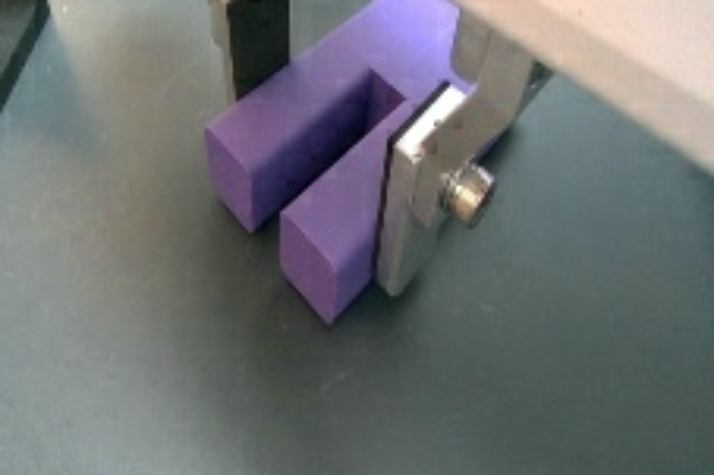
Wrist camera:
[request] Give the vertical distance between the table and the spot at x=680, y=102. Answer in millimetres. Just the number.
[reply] 82
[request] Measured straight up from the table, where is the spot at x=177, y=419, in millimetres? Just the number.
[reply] 0
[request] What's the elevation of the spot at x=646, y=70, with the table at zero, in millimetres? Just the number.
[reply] 83
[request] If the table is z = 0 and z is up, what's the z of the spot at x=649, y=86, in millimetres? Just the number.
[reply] 82
